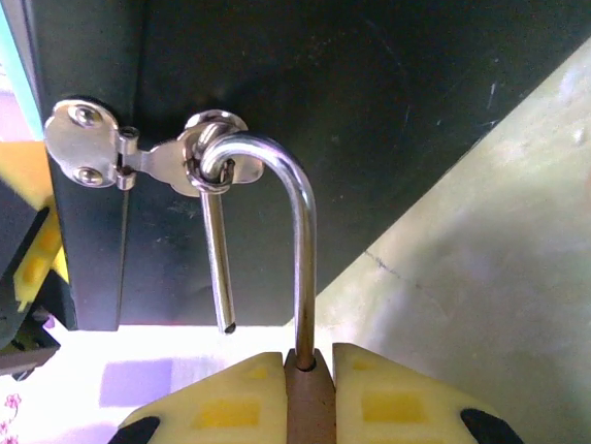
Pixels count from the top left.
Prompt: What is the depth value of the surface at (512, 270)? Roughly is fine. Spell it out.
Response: eight centimetres

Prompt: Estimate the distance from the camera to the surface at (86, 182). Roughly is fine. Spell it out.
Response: eight centimetres

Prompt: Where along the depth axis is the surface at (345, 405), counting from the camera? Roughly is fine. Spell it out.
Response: seven centimetres

